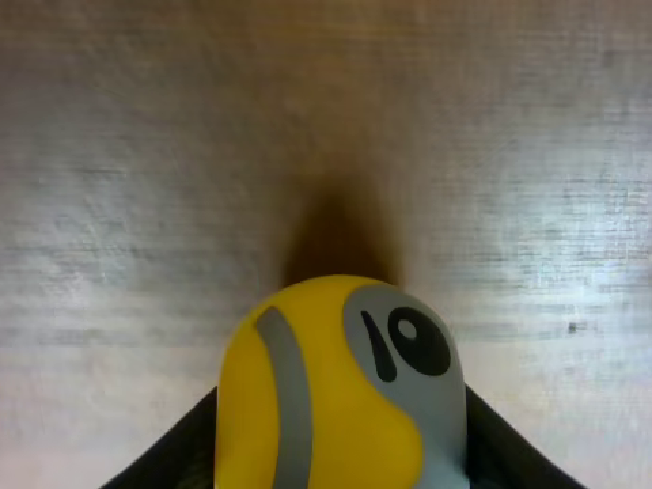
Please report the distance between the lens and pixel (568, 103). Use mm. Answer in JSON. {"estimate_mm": 82}
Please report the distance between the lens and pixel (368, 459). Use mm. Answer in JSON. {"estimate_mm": 65}
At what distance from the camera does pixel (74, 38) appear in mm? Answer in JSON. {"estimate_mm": 77}
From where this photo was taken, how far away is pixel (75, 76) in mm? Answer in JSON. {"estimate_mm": 81}
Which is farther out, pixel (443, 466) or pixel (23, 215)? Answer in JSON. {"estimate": "pixel (23, 215)"}
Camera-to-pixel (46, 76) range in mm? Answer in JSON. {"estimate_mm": 81}
